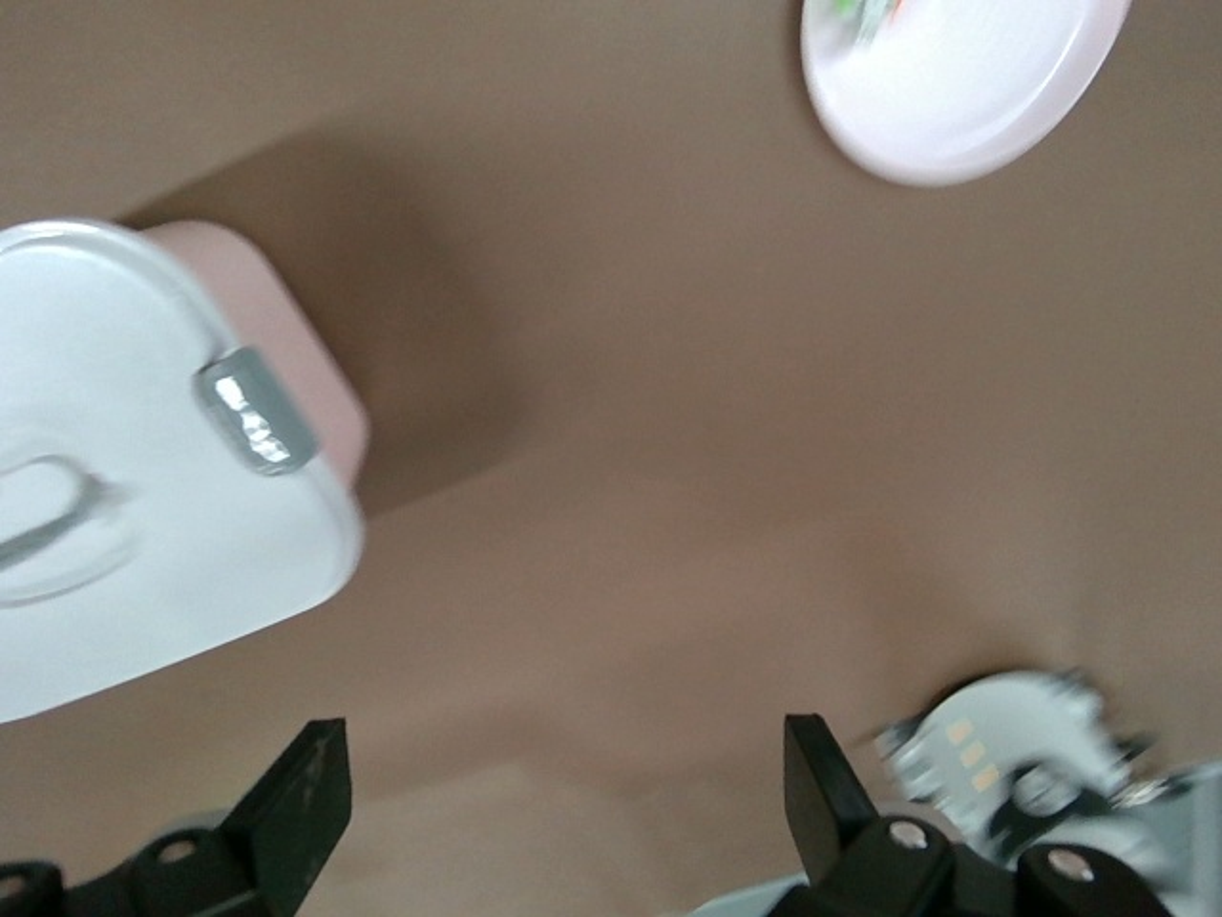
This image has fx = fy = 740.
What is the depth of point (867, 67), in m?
0.44
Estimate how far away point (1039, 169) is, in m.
0.47
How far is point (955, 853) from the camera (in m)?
0.10
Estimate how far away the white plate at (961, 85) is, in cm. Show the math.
Actual span ≈ 16.4 cm
Opposite edges: (810, 92), (1081, 92)
Apparent span = 1081 - 810 = 271 px
Distance from the camera = focal length * actual span / apparent span = 740 * 16.4 / 271 = 44.8 cm
